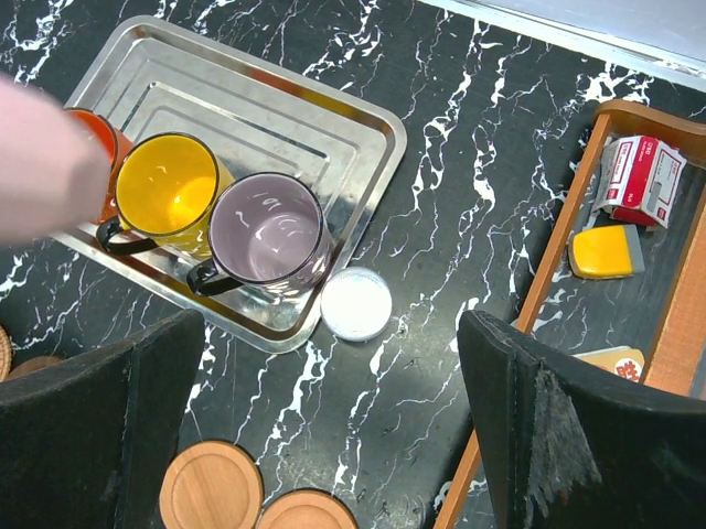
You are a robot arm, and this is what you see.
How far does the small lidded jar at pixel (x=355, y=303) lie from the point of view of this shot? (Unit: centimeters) Its depth is about 34.5 cm.
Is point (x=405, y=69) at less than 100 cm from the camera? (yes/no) Yes.
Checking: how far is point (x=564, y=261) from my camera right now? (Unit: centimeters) Roughly 39.0 cm from the viewpoint.
